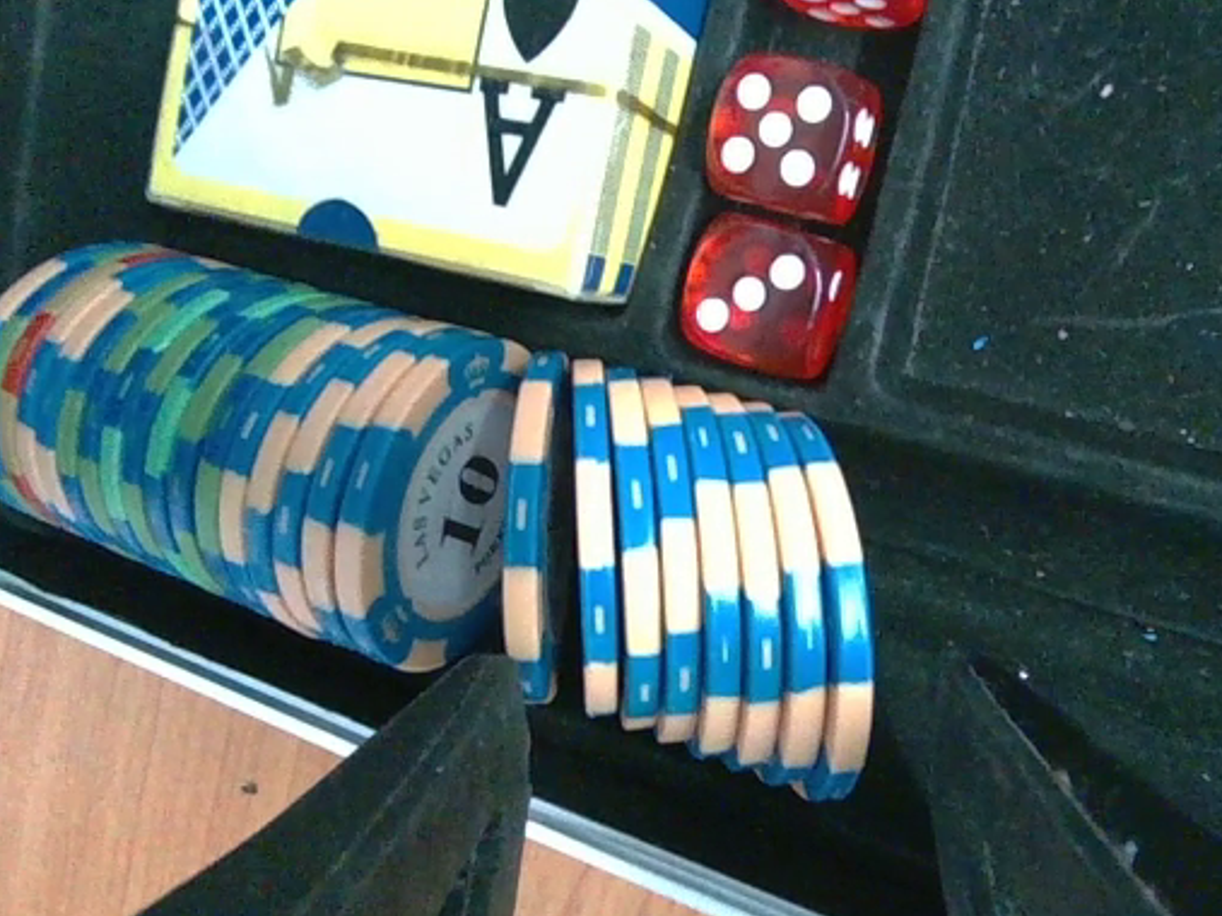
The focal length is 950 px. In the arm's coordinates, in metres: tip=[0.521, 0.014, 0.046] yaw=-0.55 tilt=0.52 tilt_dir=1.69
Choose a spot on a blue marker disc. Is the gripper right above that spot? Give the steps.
Blue marker disc: at (847, 591)
Going straight down, the gripper lands at: (726, 716)
Offset right in the image ≈ 0.014 m
Offset up in the image ≈ 0.014 m
Image right, in the arm's axes = (cos(yaw), sin(yaw)) = (cos(-0.55), sin(-0.55)) = (0.853, -0.523)
Image up, in the arm's axes = (-sin(yaw), cos(yaw)) = (0.523, 0.853)
Move = offset right · image right + offset up · image up = 0.014 · (0.853, -0.523) + 0.014 · (0.523, 0.853) = (0.019, 0.005) m
Target = tip + move = (0.521, 0.014) + (0.019, 0.005) = (0.540, 0.019) m
Length of the move = √(0.019² + 0.005²) = 0.01965 m
Lined up (within 0.02 m)? 0.01965 < 0.02, so yes
